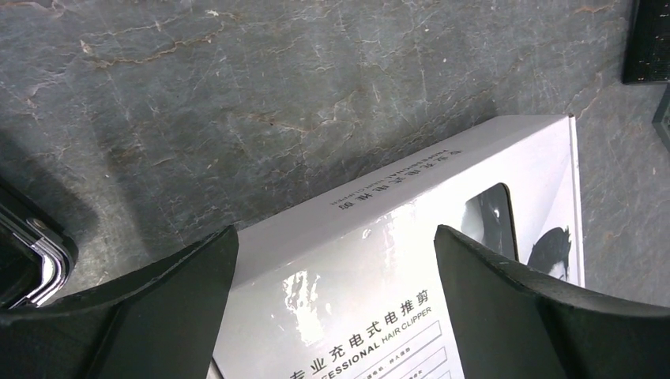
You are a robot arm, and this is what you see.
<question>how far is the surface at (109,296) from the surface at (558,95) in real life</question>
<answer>37.5 centimeters</answer>
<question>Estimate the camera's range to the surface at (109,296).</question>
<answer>7.5 centimeters</answer>
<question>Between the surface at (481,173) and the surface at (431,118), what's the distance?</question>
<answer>7.0 centimeters</answer>
